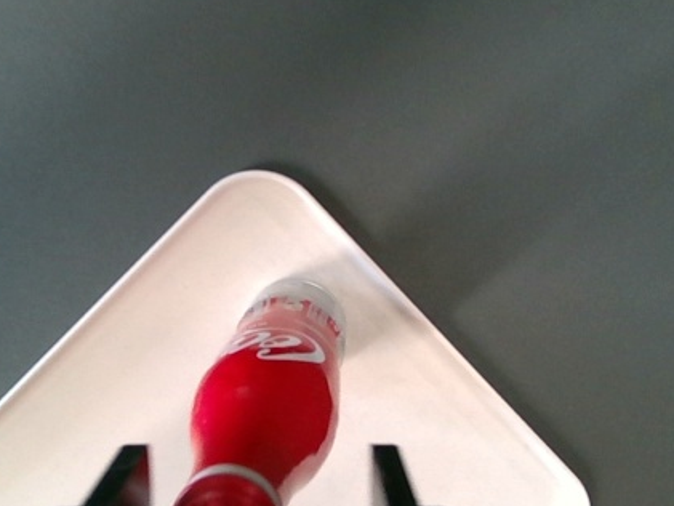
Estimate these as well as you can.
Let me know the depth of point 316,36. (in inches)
Estimated at 11.8 inches.
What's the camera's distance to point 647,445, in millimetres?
About 329 millimetres.
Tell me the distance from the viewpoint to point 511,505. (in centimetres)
33.2 centimetres from the camera.
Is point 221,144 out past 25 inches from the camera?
No.
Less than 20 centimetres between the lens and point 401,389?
No.
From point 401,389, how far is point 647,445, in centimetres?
Straight line: 13.1 centimetres.
